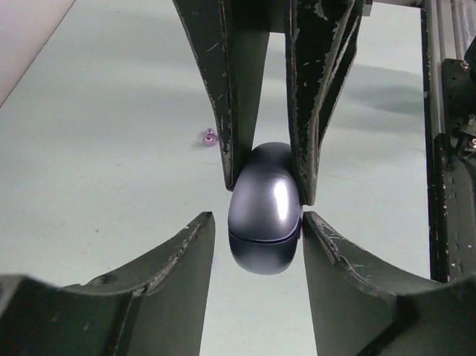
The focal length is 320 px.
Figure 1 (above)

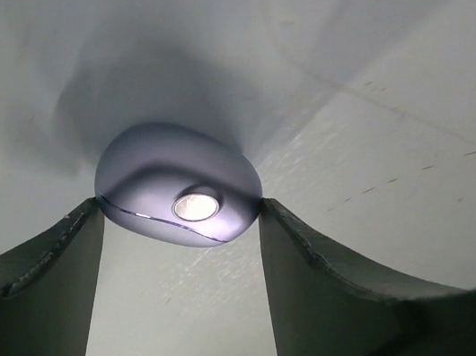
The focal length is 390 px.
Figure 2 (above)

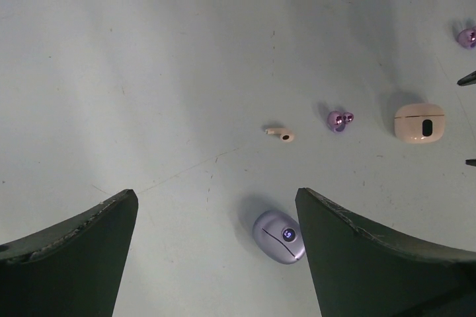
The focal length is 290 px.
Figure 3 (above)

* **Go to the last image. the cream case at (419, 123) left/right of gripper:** right
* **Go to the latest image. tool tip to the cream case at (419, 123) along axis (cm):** 15.0
